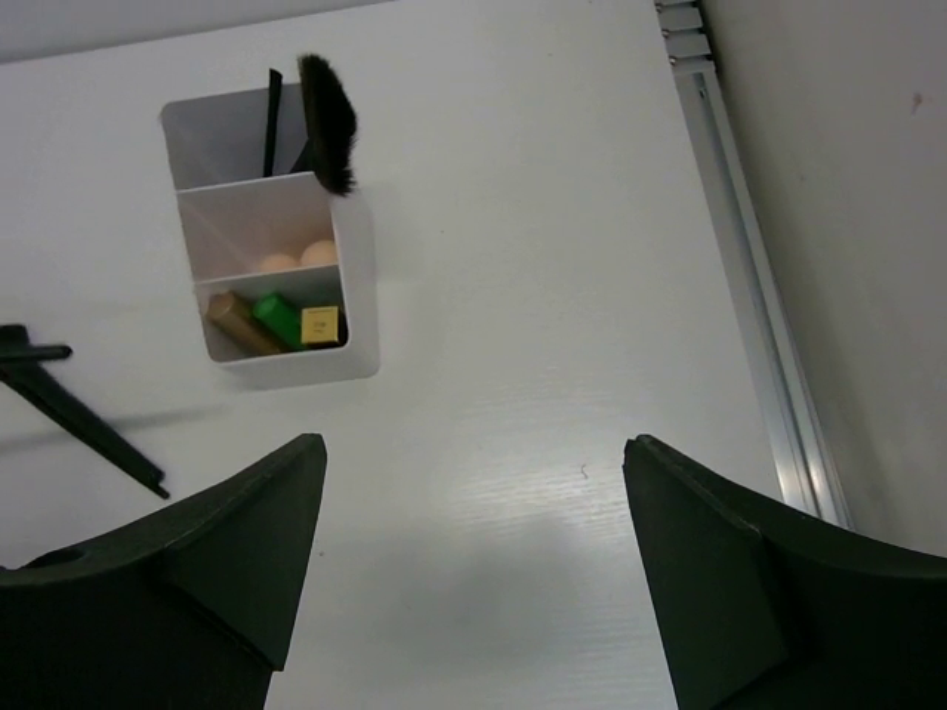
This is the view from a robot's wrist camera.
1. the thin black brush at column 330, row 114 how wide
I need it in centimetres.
2.7 centimetres
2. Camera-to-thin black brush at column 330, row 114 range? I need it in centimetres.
30.2 centimetres
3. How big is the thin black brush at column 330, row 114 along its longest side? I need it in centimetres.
7.4 centimetres
